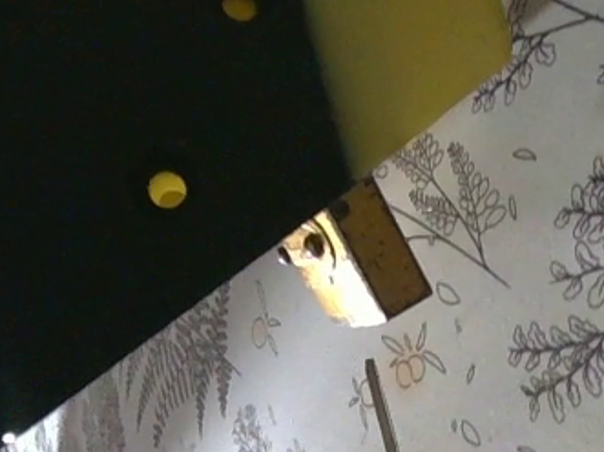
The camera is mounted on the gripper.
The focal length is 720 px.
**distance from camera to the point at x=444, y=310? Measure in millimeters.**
Roughly 119mm from the viewpoint.

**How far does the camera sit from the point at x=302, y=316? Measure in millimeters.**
Roughly 165mm.

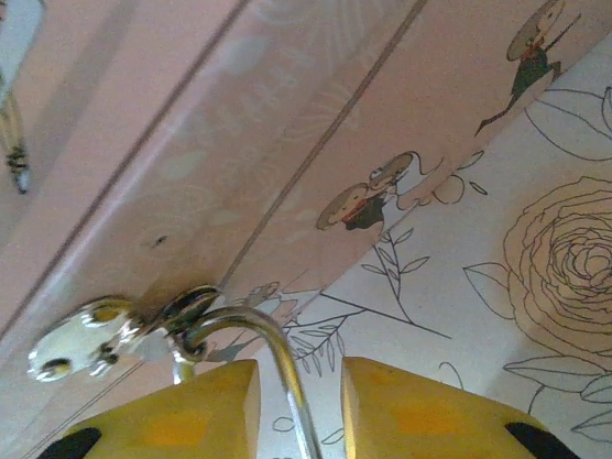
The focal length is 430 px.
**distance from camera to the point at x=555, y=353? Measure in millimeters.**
Roughly 99mm from the viewpoint.

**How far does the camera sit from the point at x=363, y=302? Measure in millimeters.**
Roughly 125mm.

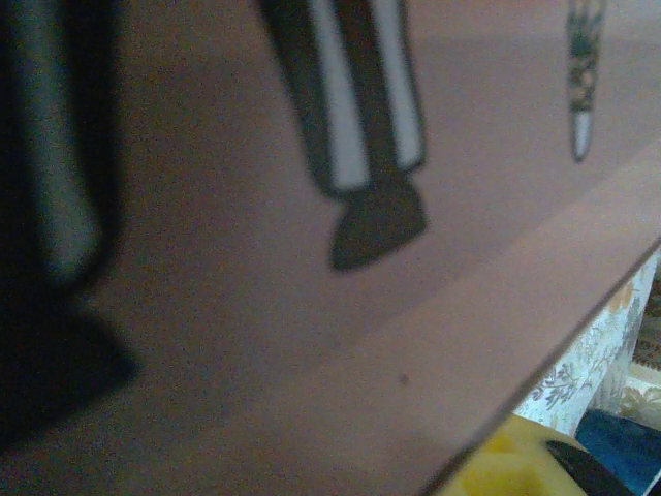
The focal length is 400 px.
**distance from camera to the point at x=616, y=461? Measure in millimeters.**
Roughly 331mm from the viewpoint.

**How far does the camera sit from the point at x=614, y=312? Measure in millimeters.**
Roughly 371mm.

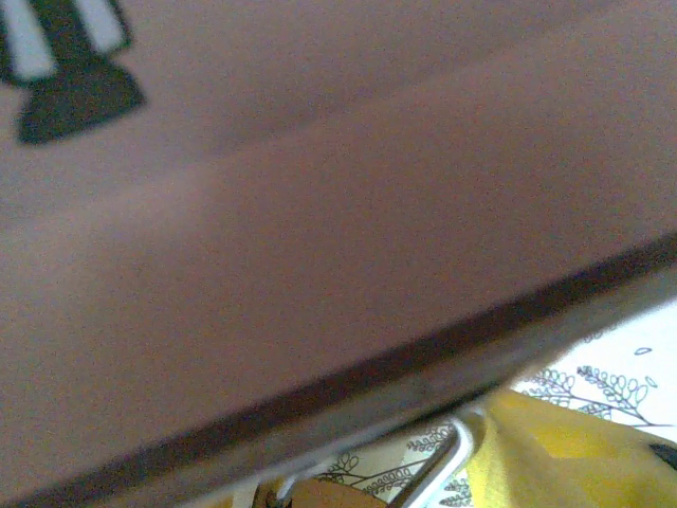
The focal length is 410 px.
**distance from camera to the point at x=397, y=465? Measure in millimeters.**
Roughly 101mm from the viewpoint.

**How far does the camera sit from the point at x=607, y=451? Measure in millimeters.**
Roughly 64mm.

